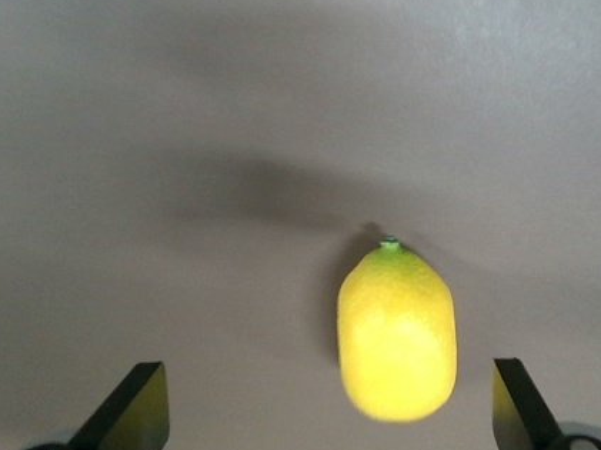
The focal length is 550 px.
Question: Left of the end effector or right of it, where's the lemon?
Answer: It's right for the lemon.

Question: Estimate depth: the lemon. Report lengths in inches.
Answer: The depth is 9.3 inches.

